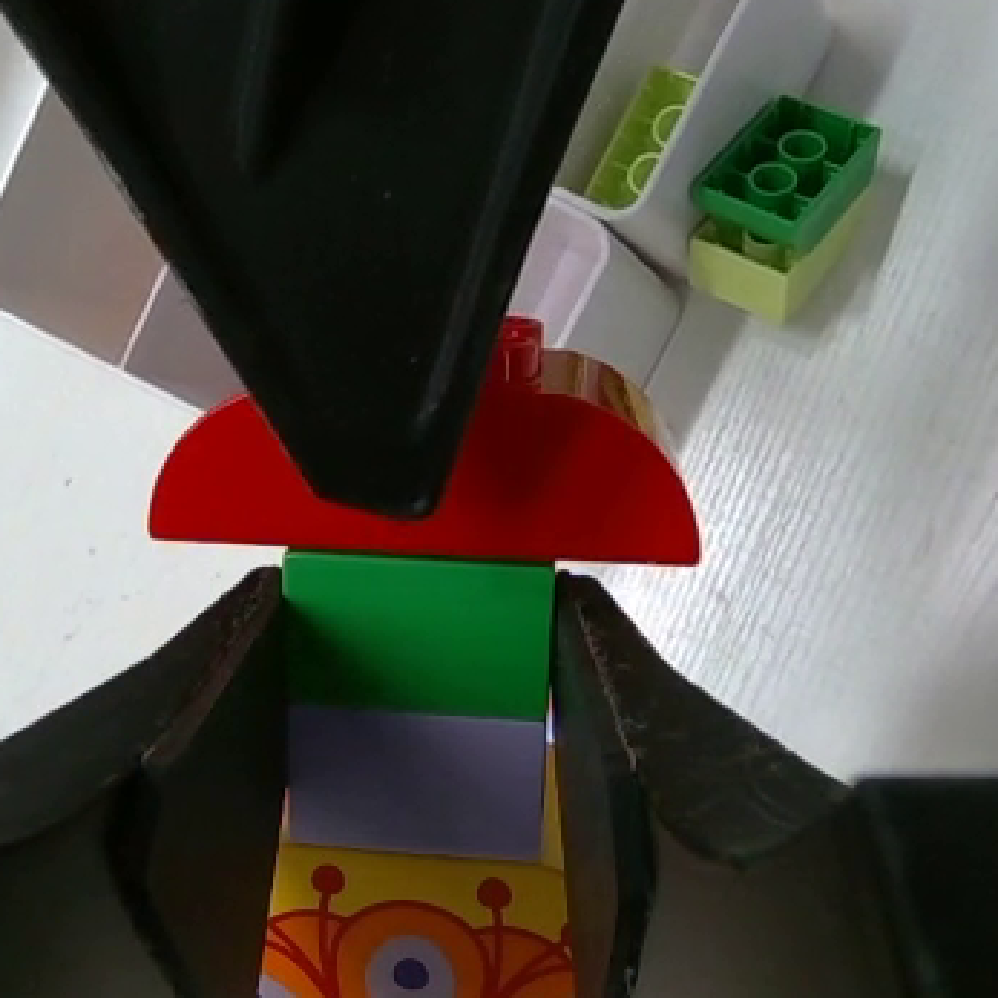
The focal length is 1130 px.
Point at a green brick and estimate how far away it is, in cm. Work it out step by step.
Position in the image: (392, 634)
Edges: (411, 713), (419, 558)
Size in the image = sqrt((419 - 411)^2 + (713 - 558)^2) = 155 px
Physical size ≈ 1.9 cm
Distance = focal length * physical size / size in the image = 1130 * 1.9 / 155 = 13.9 cm
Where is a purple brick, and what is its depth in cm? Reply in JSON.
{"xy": [381, 780], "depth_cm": 13.6}
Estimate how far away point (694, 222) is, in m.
0.321
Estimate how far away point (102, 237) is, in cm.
33.7
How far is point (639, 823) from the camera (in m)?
0.073
